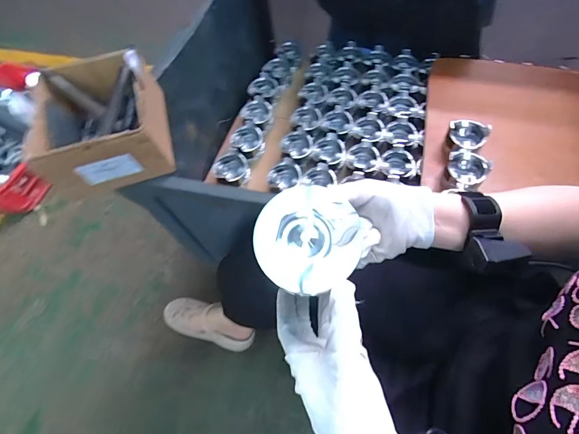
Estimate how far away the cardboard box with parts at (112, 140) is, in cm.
48.9
